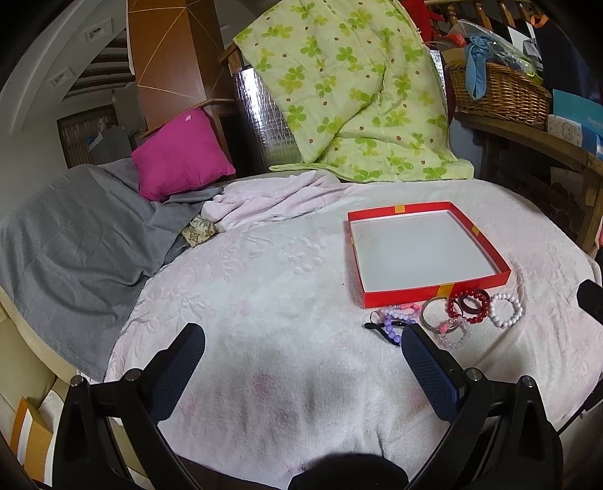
How far are the shallow red box at <433, 292> and the spot at pixel <383, 222> from each other (mm)? Just the number.
240
Tell me the distance from the viewpoint to the spot at pixel <370, 267>. Report lengths in mm. Just the number.
391
Is the shallow red box at <433, 292> nearer the camera than the pink cushion at <181, 155> is? Write 1 for yes and 0 for no.
1
Tell me the distance from the viewpoint to the green flowered quilt at <351, 87>. Report lengths in mm. Just the number.
759
How much distance lies between the pink cushion at <181, 155> and the green flowered quilt at <351, 87>, point to point (mm)? Just the number.
736
Would you say the spot at pixel <492, 250> is behind the spot at pixel <326, 413>, depth-wise, from the camera's view? Write 1 for yes and 0 for no.
1
What's the camera's distance to the spot at pixel <275, 375> (mm)? Just the number.
271
